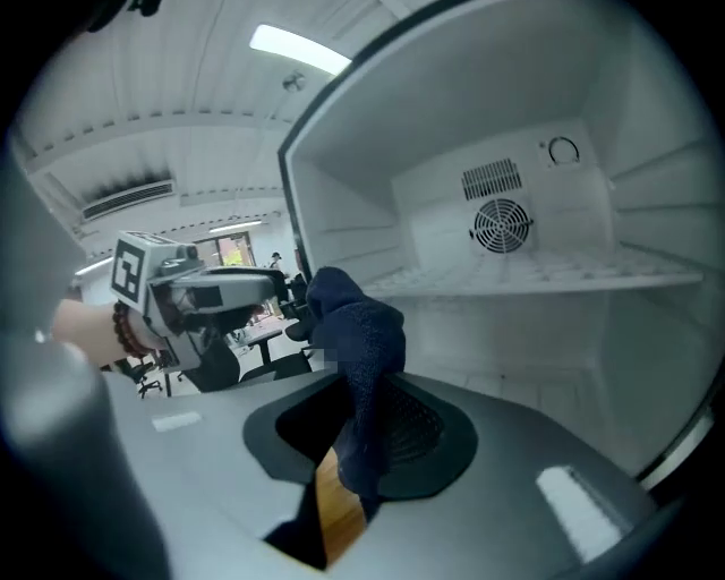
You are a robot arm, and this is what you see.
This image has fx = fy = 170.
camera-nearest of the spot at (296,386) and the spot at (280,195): the spot at (296,386)
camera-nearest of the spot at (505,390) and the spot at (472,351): the spot at (505,390)
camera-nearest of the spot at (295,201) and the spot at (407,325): the spot at (295,201)
